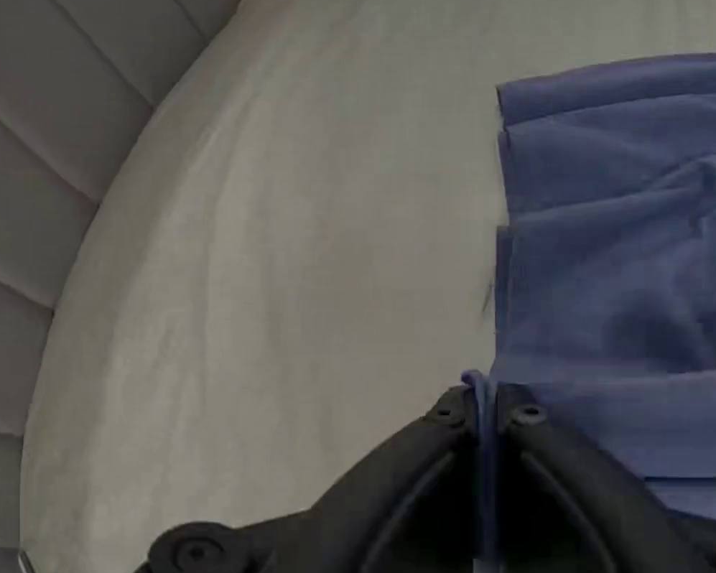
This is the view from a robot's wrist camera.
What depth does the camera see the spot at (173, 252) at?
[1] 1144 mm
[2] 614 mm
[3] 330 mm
3

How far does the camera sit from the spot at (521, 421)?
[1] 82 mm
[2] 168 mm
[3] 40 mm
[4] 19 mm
1

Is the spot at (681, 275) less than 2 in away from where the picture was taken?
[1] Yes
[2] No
2

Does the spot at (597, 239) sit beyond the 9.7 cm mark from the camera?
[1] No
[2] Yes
2

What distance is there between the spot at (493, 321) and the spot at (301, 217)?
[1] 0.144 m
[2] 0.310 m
1

